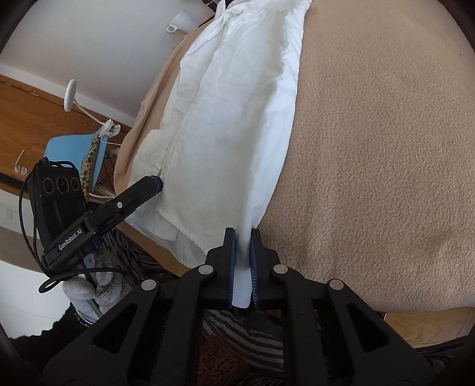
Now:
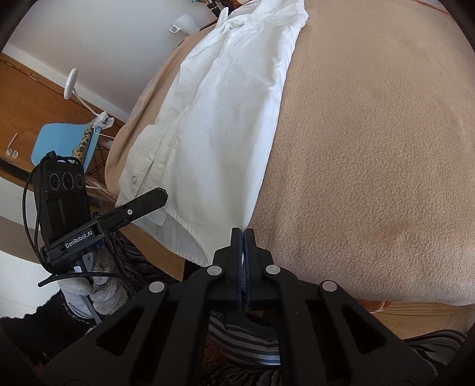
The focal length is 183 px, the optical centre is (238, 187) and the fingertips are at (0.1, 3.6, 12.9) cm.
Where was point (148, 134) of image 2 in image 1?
[153, 140]
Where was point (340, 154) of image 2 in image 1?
[376, 152]
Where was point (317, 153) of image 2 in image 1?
[350, 152]
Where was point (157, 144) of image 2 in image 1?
[164, 151]
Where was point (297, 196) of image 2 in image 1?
[330, 206]
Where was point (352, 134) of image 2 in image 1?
[386, 126]
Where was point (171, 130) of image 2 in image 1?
[176, 134]
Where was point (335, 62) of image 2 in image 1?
[354, 44]
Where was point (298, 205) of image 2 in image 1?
[332, 216]
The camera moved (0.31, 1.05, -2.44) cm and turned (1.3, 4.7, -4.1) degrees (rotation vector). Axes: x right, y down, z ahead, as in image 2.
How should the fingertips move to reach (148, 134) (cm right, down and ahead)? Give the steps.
Match in image 1: (153, 140)
Lens distortion: too large to triangulate
Depth ≈ 22.5 cm
Right of the camera ≈ -12.5 cm
Down from the camera ≈ -7.3 cm
Offset = (right, down, depth) − fingertips = (-12.5, -7.3, 22.5) − (0.1, 3.6, 12.9) = (-12.6, -10.9, 9.6) cm
Would closing now pinch that exact spot? no
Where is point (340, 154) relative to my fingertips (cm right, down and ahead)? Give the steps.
Match in image 1: (376, 152)
Lens distortion: too large to triangulate
Depth ≈ 11.6 cm
Right of the camera ≈ 7.4 cm
Down from the camera ≈ -2.3 cm
Offset = (right, down, depth) − fingertips = (7.4, -2.3, 11.6) − (0.1, 3.6, 12.9) = (7.3, -5.9, -1.3) cm
Would closing now pinch that exact spot? no
